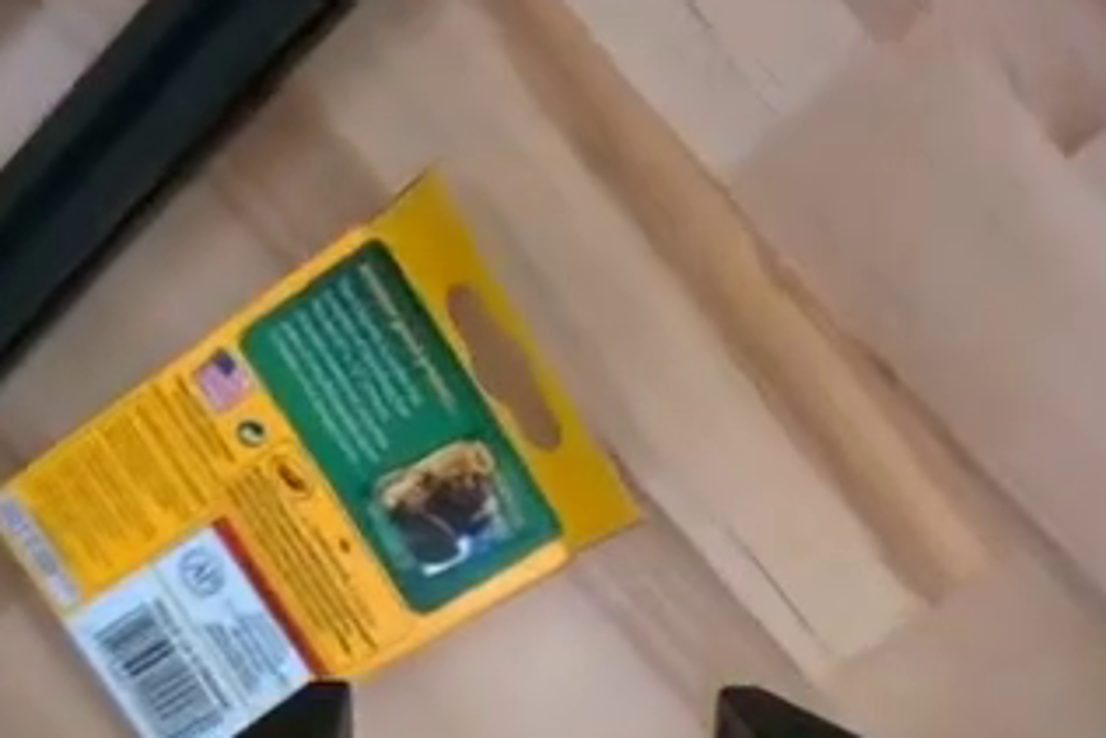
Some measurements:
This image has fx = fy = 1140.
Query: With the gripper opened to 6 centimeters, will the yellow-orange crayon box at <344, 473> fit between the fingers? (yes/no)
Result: No
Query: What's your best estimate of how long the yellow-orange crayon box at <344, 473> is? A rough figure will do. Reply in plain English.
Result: Best guess, 11 centimeters.
